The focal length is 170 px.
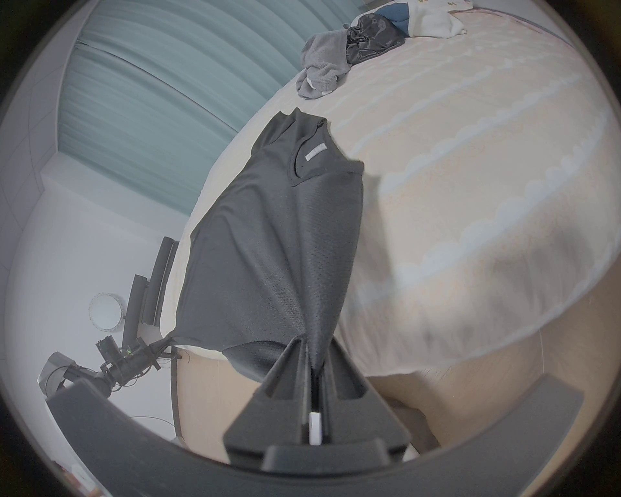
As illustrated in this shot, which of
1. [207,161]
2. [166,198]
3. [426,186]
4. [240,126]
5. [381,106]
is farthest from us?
[166,198]

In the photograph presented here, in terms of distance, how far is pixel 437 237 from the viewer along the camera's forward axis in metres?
0.094

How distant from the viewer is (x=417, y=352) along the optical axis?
0.086m

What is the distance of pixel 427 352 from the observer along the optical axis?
8.3cm

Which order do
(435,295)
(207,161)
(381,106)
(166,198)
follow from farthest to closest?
(166,198), (207,161), (381,106), (435,295)

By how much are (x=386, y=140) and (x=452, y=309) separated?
16.6 cm

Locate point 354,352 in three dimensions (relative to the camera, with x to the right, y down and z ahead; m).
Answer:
(0.033, 0.077, 0.110)

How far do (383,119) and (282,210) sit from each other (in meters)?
0.169

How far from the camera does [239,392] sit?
29.23 inches

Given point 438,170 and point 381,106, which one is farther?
point 381,106

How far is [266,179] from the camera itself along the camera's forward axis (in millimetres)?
269

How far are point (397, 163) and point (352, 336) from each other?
152mm

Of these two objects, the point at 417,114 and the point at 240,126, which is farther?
the point at 240,126

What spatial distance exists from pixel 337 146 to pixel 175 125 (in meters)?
1.955

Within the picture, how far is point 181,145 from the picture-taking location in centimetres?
131.4

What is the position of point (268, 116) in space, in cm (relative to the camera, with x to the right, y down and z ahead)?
(-17.1, -54.5, 57.0)

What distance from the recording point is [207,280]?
0.298 metres

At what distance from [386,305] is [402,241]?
0.046m

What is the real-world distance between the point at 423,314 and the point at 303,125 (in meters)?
0.330

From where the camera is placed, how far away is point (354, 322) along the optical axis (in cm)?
11.4

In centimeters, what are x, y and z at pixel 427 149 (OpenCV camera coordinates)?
(10.3, -8.8, 11.5)

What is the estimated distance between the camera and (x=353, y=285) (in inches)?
4.87

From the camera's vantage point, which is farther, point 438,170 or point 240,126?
point 240,126
